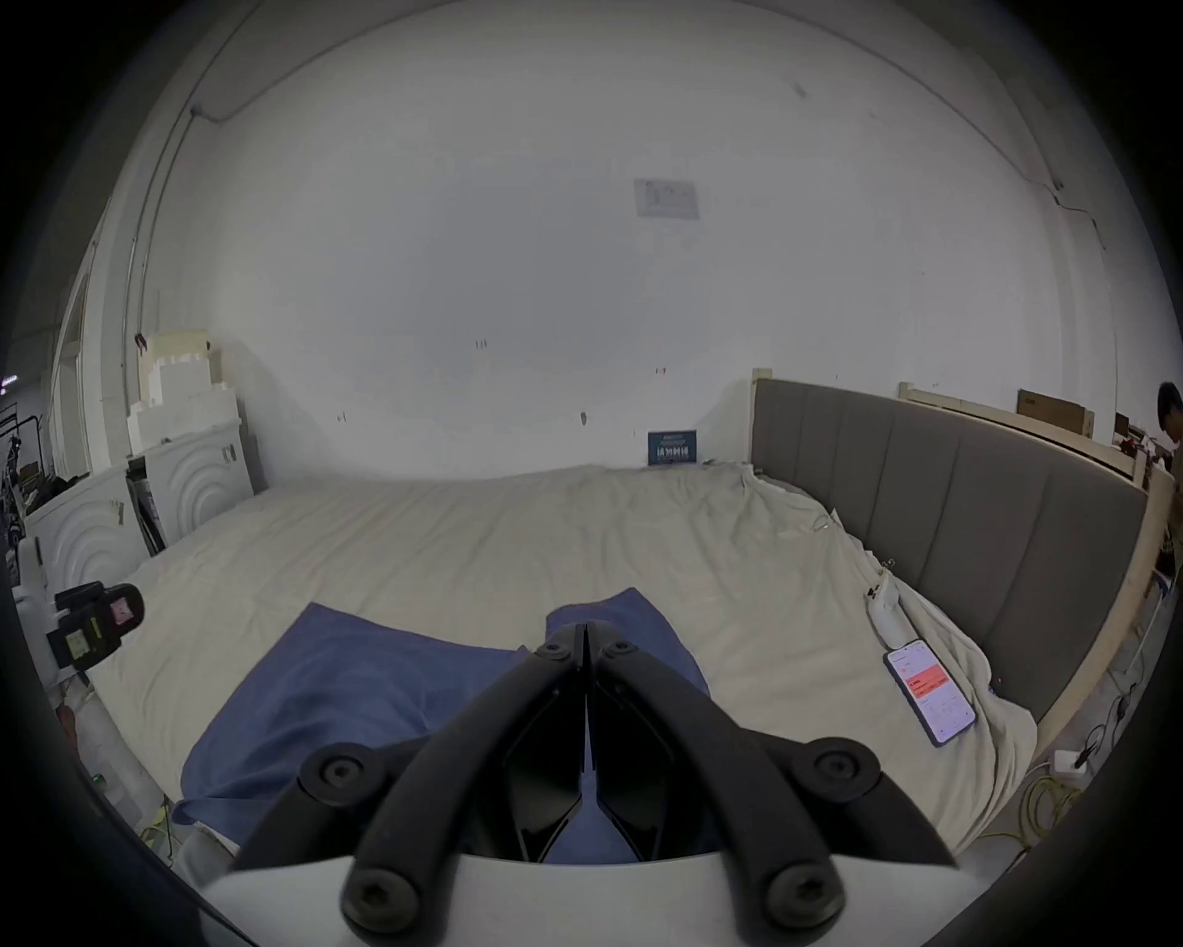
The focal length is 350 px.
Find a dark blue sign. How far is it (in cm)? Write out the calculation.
Position in the image: (667, 445)
Opposite edges: (648, 448), (696, 447)
Span in pixels = √((696 - 648)² + (448 - 447)²) = 48 px
Real span ≈ 17.5 cm
Distance = focal length · real span / span in pixels = 350 · 17.5 / 48 = 127.6 cm
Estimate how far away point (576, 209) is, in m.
0.973
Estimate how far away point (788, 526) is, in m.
0.660
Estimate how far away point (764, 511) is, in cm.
73.9
